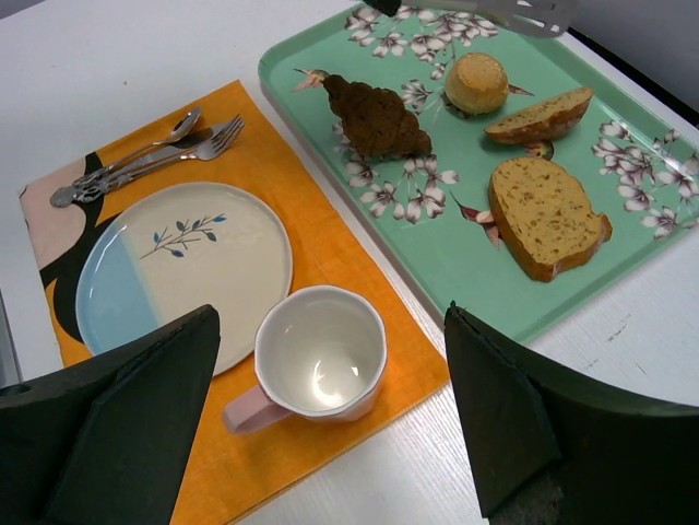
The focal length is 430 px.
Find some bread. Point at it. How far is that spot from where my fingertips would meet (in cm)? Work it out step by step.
Where the fingertips would meet: at (331, 316), depth ≈ 14.9 cm
Bread: at (549, 226), depth ≈ 37.9 cm
Ahead = object depth − fingertip depth = 37.9 − 14.9 = 23.0 cm
Right of the fingertips ≈ 18.4 cm
Down from the fingertips ≈ -5.4 cm
Total distance = √(ahead² + right² + down²) = √(23.0² + 18.4² + (-5.4)²) = 29.9 cm
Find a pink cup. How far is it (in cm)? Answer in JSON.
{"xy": [321, 339], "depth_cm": 33.5}
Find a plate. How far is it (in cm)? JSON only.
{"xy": [200, 243], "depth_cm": 42.4}
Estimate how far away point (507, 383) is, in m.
0.094
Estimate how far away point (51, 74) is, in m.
0.566
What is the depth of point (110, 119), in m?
0.518
